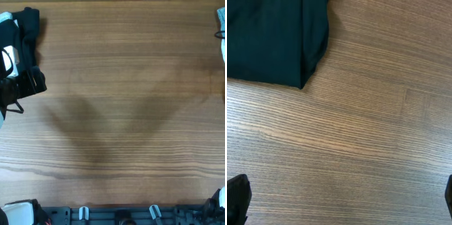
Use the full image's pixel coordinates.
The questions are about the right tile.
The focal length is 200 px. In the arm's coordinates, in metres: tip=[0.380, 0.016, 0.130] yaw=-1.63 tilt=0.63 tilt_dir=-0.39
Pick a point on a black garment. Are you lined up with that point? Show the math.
Black garment: pixel (231, 37)
Where the gripper would land if it went straight down: (320, 158)
Offset right in the image ≈ -0.090 m
Offset up in the image ≈ 0.114 m
Image right, in the arm's axes = (cos(yaw), sin(yaw)) = (cos(-1.63), sin(-1.63)) = (-0.059, -0.998)
Image up, in the arm's axes = (-sin(yaw), cos(yaw)) = (0.998, -0.059)
Move = offset right × image right + offset up × image up = -0.090 × (-0.059, -0.998) + 0.114 × (0.998, -0.059) = (0.119, 0.083) m
Target = tip + move = (0.380, 0.016) + (0.119, 0.083) = (0.499, 0.099) m
Distance to move = √(0.119² + 0.083²) = 0.145 m
Lined up (within 0.02 m)? 0.145 ≥ 0.02, so no
